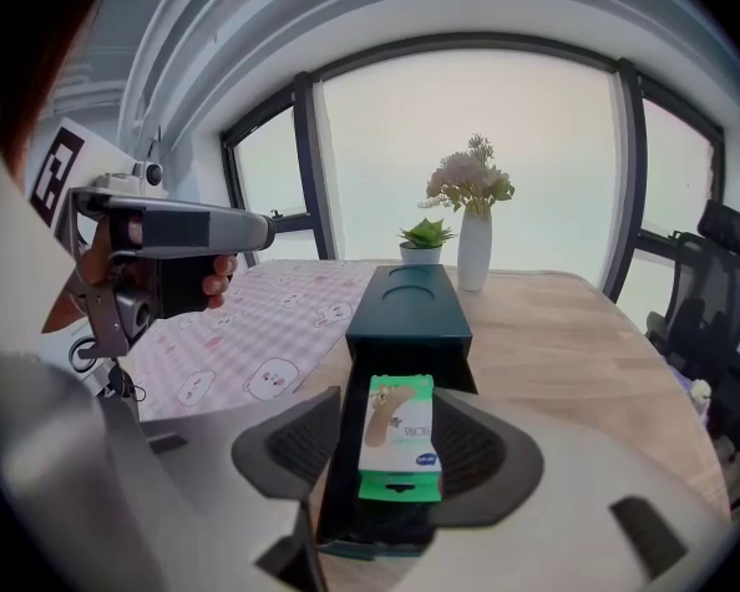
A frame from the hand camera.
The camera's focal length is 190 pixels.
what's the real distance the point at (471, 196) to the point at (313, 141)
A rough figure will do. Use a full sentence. A straight line from the point at (471, 196) to the point at (313, 141) would be 1007 millimeters long.
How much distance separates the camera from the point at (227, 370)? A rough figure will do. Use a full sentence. The image puts the point at (227, 370) at a depth of 274 millimeters.
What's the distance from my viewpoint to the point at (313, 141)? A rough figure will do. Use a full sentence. The range from the camera to the point at (313, 141) is 863 millimeters.
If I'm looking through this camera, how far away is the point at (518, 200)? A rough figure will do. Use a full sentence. The point at (518, 200) lies at roughly 672 millimeters from the camera.
